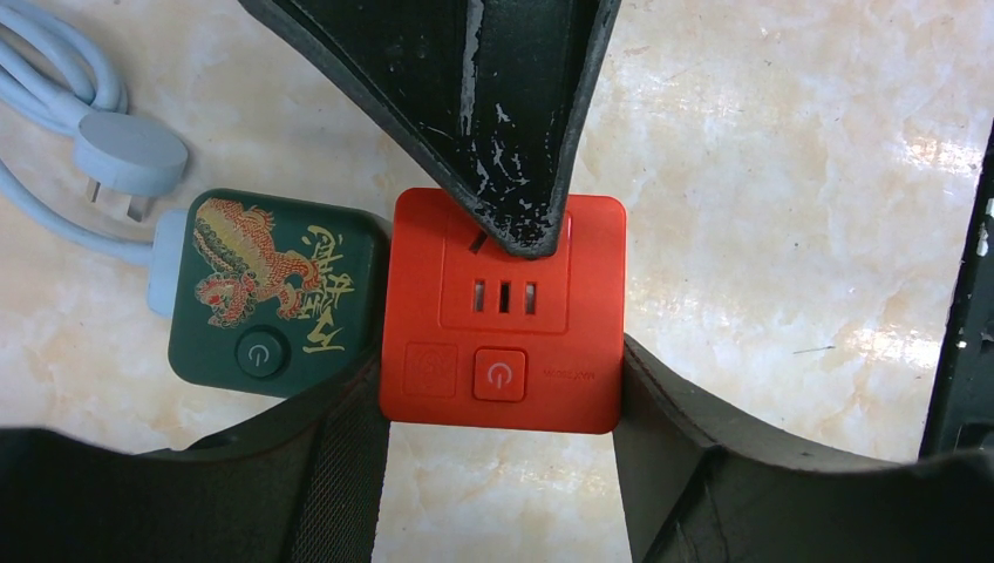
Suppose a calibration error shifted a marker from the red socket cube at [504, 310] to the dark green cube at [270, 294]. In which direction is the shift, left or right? left
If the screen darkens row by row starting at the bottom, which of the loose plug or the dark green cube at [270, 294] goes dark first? the dark green cube
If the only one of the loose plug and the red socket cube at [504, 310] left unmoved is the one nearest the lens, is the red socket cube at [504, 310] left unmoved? yes
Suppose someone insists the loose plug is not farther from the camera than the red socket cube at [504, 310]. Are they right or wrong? wrong
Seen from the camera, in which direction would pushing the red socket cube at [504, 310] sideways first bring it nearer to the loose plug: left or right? left
